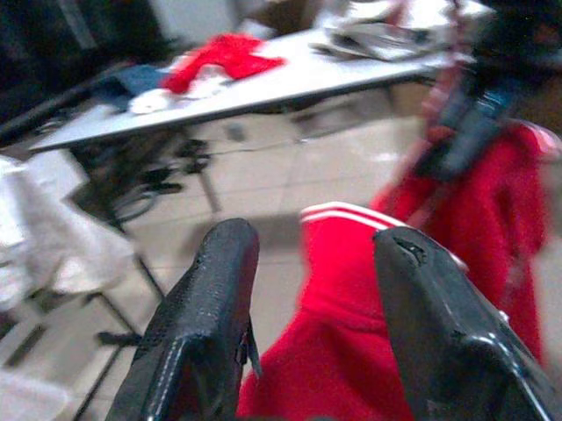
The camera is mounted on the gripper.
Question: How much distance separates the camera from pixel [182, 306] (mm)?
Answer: 62 mm

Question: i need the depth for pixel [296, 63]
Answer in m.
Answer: 0.889 m

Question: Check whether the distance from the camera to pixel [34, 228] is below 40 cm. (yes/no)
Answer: no

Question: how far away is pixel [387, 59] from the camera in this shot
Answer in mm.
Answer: 733 mm

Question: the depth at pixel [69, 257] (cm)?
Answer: 90.8 cm

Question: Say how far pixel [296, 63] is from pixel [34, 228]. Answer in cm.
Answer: 73.2 cm

